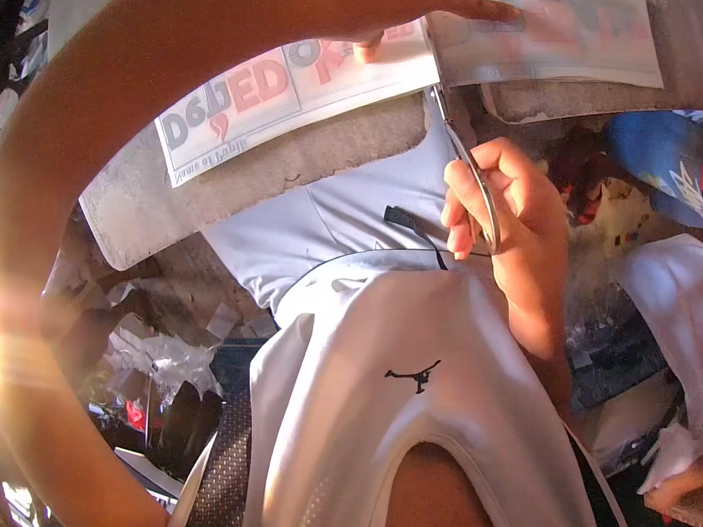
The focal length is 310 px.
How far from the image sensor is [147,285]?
134.6cm

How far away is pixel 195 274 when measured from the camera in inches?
50.36

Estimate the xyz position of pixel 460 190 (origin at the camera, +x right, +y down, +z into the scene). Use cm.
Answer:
(6.4, -4.3, 16.8)

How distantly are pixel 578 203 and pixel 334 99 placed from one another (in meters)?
1.152

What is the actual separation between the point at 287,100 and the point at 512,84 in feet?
0.568

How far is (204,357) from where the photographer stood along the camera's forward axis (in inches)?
59.44

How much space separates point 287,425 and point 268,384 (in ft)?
0.266

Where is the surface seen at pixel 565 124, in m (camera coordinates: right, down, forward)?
(0.758, -0.516, 0.815)

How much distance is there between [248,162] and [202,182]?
5.0 cm

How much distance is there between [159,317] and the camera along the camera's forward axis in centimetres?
142.4

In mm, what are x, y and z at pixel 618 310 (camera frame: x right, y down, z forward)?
(1258, 230, 1020)

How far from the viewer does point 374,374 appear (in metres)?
0.263

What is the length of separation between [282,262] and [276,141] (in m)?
0.258

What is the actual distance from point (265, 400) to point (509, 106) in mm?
318

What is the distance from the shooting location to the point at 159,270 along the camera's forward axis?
50.89 inches

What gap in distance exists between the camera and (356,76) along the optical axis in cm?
19.3

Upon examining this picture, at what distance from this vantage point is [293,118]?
0.696 ft

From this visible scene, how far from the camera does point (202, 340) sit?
1.455 meters
